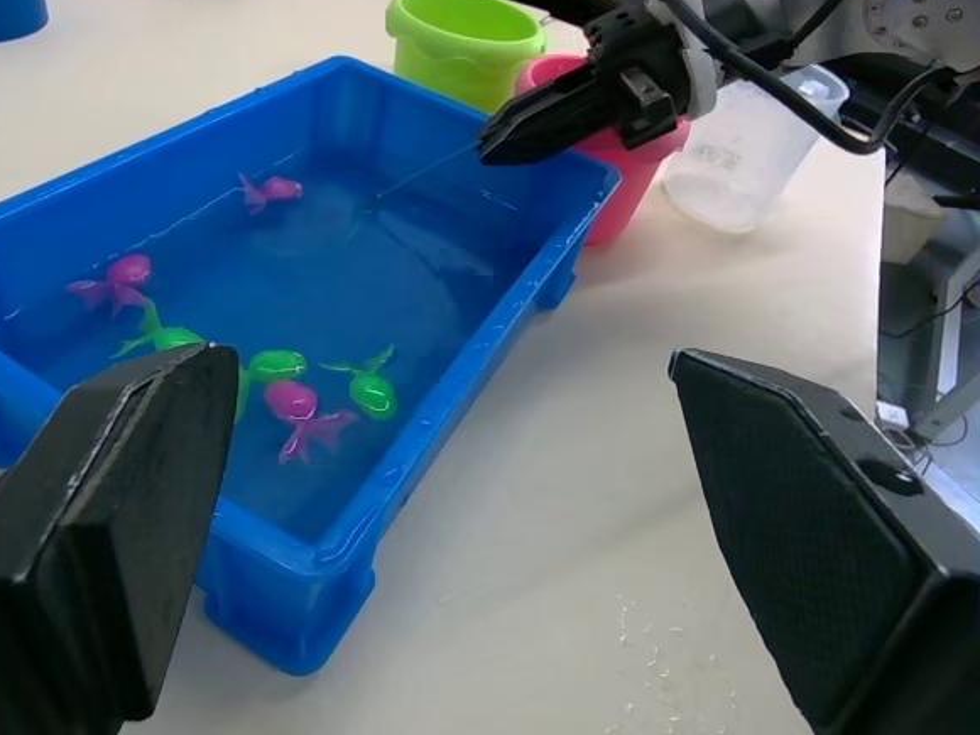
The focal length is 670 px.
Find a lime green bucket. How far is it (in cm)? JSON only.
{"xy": [467, 43], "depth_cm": 41.3}
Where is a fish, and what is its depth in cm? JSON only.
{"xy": [132, 269], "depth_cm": 29.5}
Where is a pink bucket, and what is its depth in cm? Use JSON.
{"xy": [639, 164], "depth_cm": 37.1}
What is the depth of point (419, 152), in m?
0.406
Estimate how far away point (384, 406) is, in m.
0.280
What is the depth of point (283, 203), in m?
0.386
